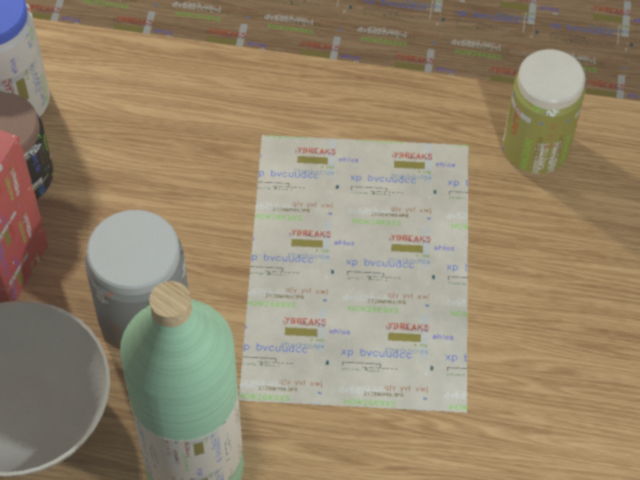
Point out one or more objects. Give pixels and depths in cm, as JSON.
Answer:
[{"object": "jar", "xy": [130, 266], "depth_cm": 137.9}]

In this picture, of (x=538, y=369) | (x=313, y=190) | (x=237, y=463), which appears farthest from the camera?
(x=313, y=190)

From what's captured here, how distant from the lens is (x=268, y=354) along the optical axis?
1474mm

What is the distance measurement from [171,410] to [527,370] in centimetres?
40.1

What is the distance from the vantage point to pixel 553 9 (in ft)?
8.565

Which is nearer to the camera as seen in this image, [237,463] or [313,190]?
[237,463]

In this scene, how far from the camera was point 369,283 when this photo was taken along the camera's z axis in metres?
1.514

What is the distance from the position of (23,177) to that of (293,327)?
28.9 centimetres

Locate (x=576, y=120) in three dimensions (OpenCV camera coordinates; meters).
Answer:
(0.248, -0.116, 1.522)

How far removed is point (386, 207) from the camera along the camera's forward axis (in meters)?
1.559

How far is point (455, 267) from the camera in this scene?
152.4 centimetres

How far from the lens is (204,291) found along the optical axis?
1508 mm

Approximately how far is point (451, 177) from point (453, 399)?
0.803 ft

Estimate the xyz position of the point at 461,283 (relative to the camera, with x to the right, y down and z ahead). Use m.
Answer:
(0.136, 0.042, 1.515)

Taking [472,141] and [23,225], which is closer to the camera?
[23,225]

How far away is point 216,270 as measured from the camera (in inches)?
59.85

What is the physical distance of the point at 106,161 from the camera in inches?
62.35

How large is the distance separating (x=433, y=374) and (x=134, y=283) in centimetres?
29.7
